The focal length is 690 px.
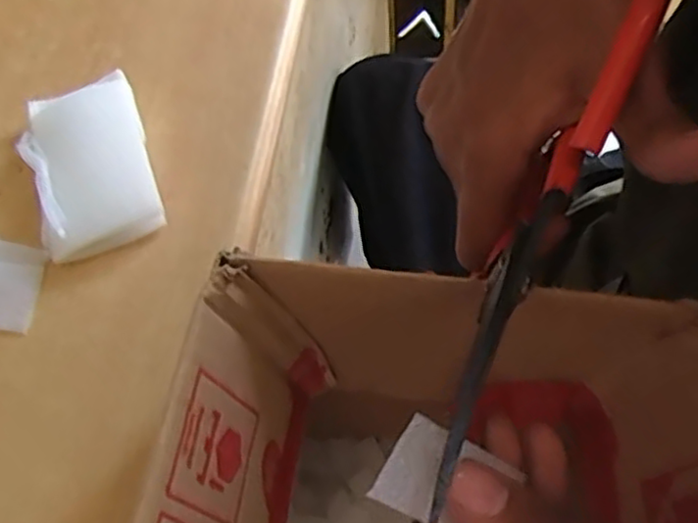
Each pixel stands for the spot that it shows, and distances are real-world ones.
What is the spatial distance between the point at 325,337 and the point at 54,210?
13.9cm

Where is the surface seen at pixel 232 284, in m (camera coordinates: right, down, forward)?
(-0.040, 0.008, 0.235)

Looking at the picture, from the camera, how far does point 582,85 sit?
0.754 ft

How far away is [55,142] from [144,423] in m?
0.148

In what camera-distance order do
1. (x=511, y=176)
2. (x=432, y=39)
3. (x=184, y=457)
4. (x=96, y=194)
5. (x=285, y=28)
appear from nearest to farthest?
1. (x=184, y=457)
2. (x=511, y=176)
3. (x=96, y=194)
4. (x=285, y=28)
5. (x=432, y=39)

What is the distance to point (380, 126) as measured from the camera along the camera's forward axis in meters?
0.670

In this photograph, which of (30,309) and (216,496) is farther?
(30,309)

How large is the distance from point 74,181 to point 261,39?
5.26 inches

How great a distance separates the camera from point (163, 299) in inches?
12.22

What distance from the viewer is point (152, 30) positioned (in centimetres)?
39.4

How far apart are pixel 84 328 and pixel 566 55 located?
0.223 m

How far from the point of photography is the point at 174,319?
305 millimetres

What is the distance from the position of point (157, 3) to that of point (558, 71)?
0.268 metres

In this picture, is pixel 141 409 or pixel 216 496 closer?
pixel 216 496

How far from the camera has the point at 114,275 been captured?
312mm

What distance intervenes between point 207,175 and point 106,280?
7.0 cm

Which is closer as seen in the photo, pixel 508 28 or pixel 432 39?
pixel 508 28

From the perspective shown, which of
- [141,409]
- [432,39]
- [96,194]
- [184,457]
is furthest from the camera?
[432,39]

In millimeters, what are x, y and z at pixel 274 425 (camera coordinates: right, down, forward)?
(-28, 62, 260)

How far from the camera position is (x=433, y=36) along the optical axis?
1.443 m

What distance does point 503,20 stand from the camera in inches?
9.88

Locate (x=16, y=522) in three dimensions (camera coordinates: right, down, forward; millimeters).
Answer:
(-126, 99, 261)

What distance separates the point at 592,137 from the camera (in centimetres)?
20.8
